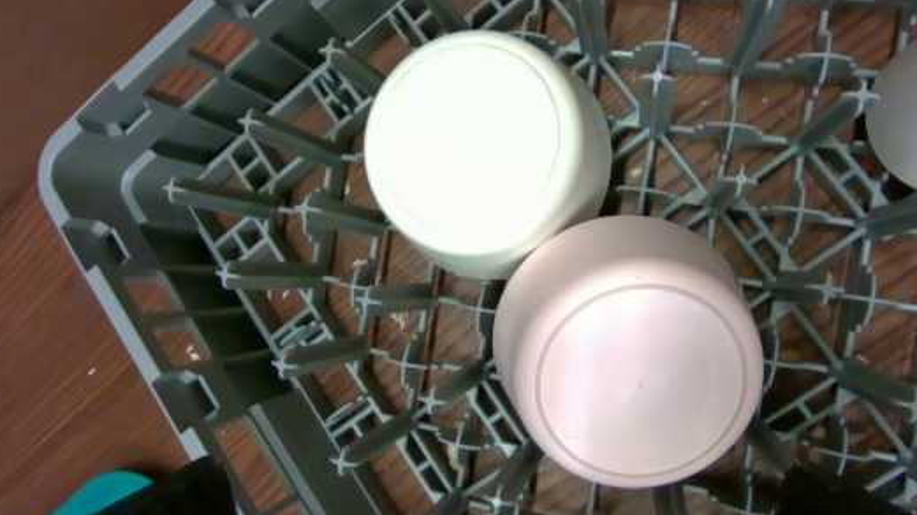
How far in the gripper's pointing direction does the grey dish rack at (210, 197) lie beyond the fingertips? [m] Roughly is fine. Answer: 0.21 meters
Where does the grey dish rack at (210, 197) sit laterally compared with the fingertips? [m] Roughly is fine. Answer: 0.15 meters left
